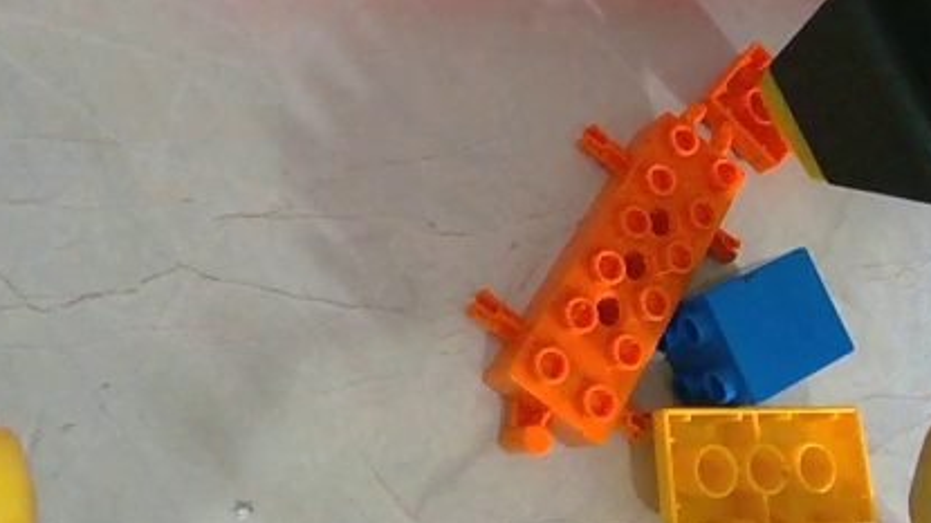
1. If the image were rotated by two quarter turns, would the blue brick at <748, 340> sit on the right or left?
left
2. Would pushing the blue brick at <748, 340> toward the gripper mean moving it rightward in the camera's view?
no
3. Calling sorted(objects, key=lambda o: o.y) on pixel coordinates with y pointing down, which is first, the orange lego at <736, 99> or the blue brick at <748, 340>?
the orange lego
